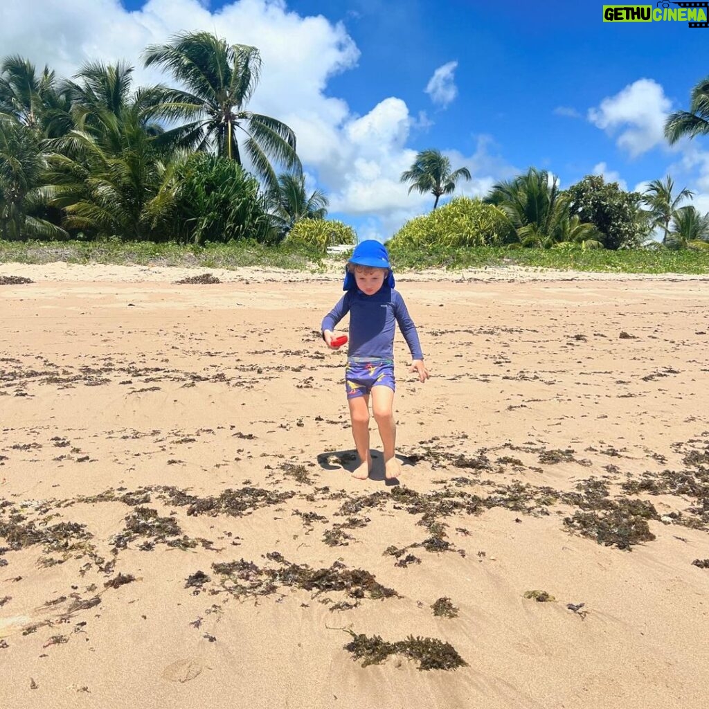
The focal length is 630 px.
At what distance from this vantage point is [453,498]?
11.9 feet

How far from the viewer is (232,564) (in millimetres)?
2820

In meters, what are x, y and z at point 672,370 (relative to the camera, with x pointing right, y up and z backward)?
(3.70, -0.18, -7.38)

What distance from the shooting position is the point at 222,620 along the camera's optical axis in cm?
242

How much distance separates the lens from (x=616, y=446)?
4609mm

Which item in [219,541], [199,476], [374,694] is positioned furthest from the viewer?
[199,476]

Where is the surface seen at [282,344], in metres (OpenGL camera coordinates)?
(-0.98, 0.14, -8.61)

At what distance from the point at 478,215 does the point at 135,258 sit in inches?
668

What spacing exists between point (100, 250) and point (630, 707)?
682 inches

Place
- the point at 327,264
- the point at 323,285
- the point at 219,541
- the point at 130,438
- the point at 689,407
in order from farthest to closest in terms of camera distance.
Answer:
1. the point at 327,264
2. the point at 323,285
3. the point at 689,407
4. the point at 130,438
5. the point at 219,541

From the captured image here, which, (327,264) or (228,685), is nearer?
(228,685)

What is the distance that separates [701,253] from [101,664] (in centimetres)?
2744

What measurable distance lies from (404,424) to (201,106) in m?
23.5

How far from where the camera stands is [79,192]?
2316 centimetres

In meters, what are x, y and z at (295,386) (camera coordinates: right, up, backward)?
(-0.59, -0.32, -6.36)

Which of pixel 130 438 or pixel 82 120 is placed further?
pixel 82 120

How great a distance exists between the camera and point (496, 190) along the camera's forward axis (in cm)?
3195

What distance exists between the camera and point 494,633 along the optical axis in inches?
93.0

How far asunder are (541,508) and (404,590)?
3.88ft

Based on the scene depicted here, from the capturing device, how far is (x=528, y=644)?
7.57 ft

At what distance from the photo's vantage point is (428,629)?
2.38 m

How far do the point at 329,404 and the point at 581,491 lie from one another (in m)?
2.63
